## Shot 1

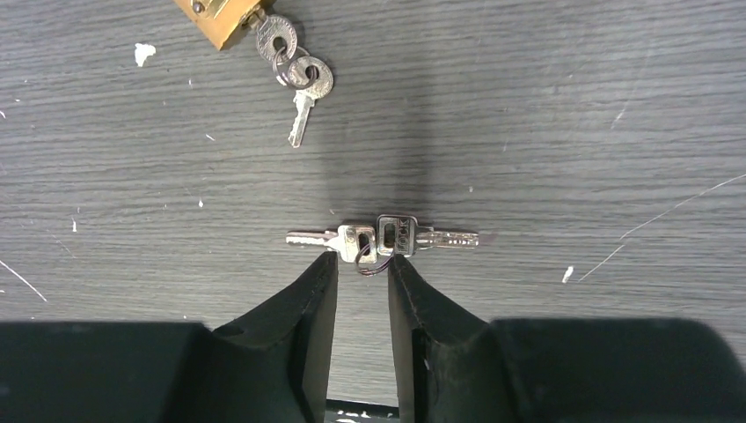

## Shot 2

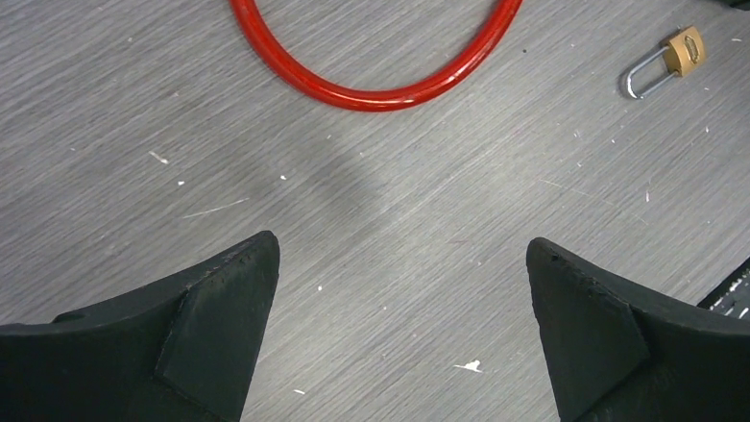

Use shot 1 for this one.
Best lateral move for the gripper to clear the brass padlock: right.
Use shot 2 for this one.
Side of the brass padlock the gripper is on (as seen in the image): left
